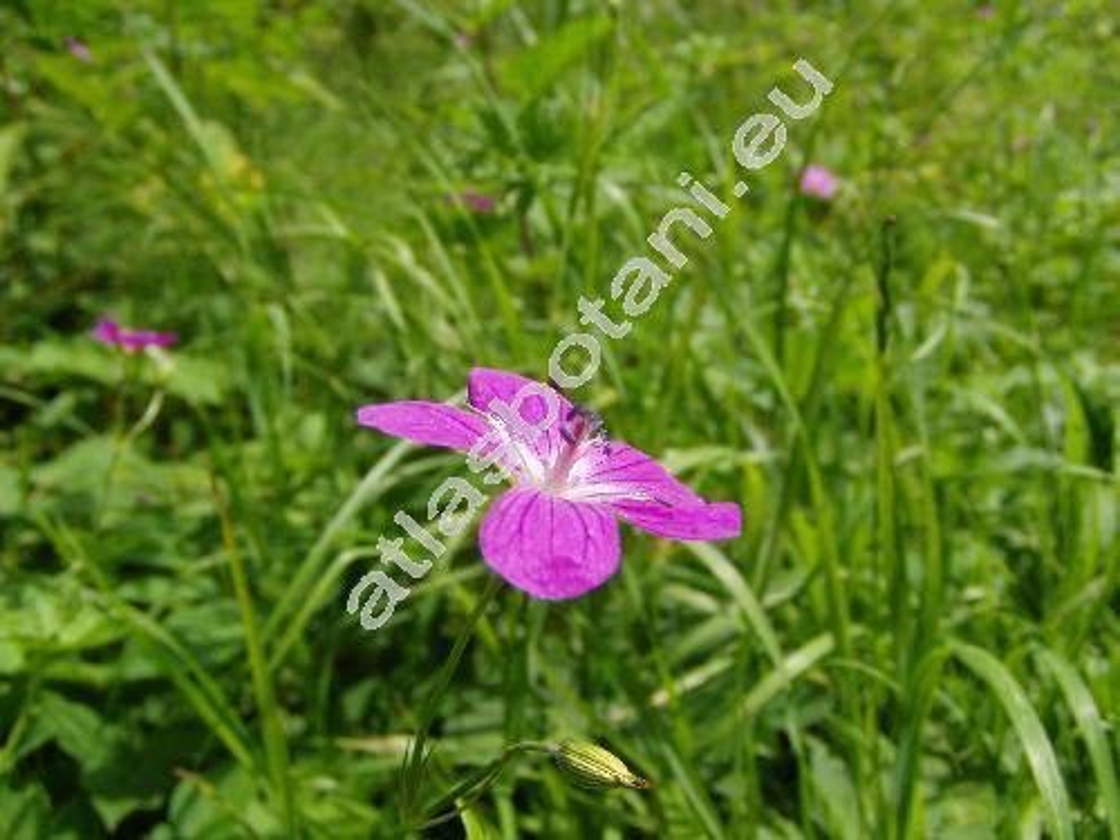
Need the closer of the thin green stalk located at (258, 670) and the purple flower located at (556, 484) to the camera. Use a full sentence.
Between the thin green stalk located at (258, 670) and the purple flower located at (556, 484), the one more in the foreground is the purple flower.
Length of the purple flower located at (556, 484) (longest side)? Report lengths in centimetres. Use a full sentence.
At full length, the purple flower located at (556, 484) measures close to 3.7 cm.
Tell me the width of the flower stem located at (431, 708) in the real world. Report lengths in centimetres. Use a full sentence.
The span of the flower stem located at (431, 708) from edge to edge is 0.1 cm.
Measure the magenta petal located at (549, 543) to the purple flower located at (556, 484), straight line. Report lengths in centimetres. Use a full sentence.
The distance from the magenta petal located at (549, 543) to the purple flower located at (556, 484) is 1.7 cm.
